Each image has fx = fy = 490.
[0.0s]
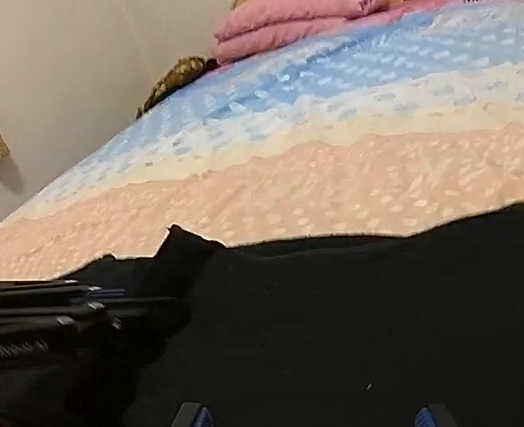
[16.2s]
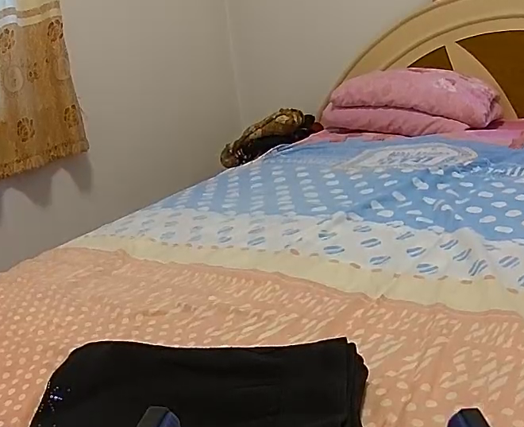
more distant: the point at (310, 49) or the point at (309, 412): The point at (310, 49)
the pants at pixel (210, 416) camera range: 34.6 centimetres
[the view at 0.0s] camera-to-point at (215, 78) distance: 151.4 centimetres
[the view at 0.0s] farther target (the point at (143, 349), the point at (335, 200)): The point at (335, 200)
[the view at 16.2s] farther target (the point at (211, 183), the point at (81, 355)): The point at (211, 183)
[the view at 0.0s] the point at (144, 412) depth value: 21.3 centimetres
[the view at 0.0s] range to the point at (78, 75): 217.9 centimetres
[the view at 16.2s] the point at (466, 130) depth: 146.3 centimetres
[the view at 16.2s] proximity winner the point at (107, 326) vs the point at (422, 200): The point at (107, 326)
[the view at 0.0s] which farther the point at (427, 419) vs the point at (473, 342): The point at (473, 342)
